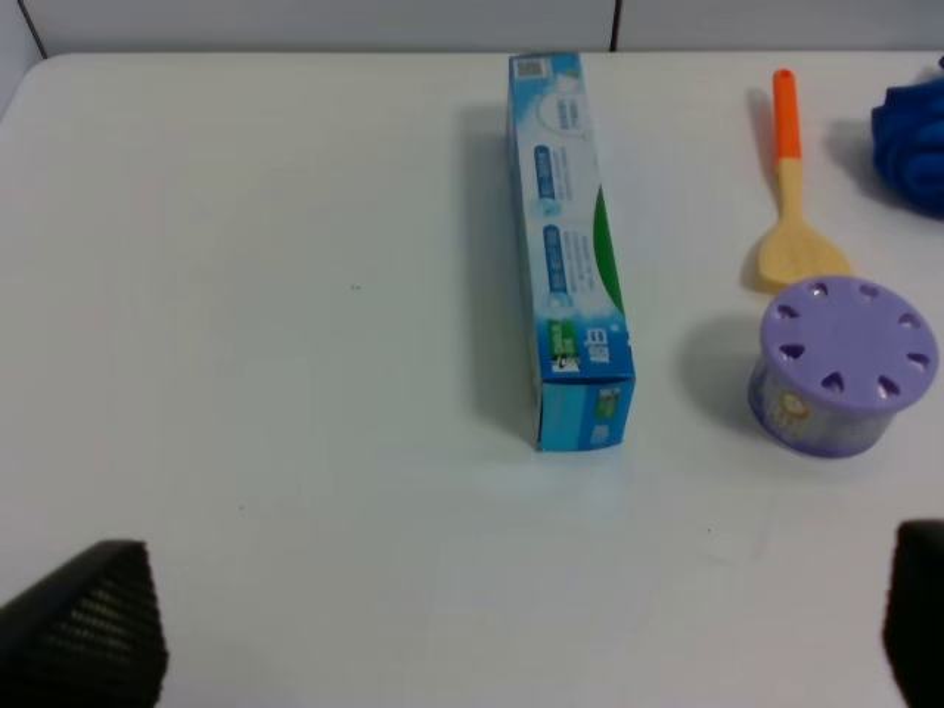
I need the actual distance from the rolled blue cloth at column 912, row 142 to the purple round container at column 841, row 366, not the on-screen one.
188 mm
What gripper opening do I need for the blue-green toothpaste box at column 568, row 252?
Best guess: 45 mm.
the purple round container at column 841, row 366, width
I'd say 87 mm.
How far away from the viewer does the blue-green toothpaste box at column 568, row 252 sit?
Its depth is about 440 mm.
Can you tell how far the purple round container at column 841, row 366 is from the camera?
403 mm or so.
